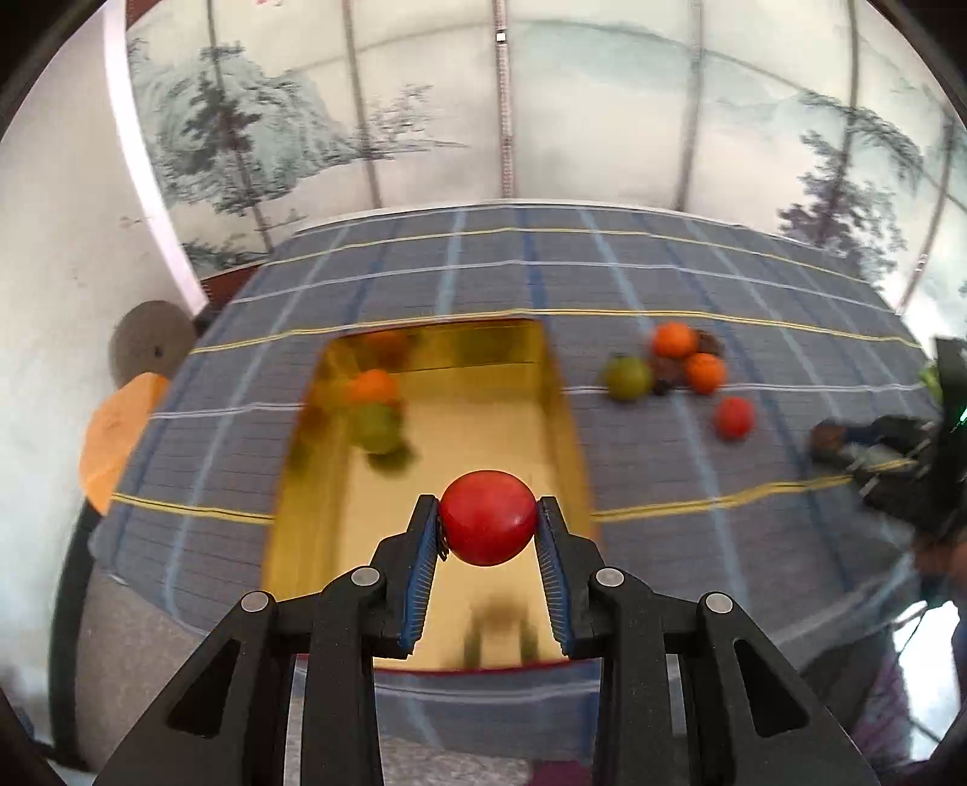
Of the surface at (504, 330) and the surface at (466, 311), the surface at (504, 330) is higher.
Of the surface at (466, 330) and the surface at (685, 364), the surface at (466, 330) is higher.
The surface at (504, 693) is 0.000 m above the table.
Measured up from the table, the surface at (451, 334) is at 0.038 m.
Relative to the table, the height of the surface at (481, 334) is 0.036 m.
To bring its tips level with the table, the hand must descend 0.097 m.
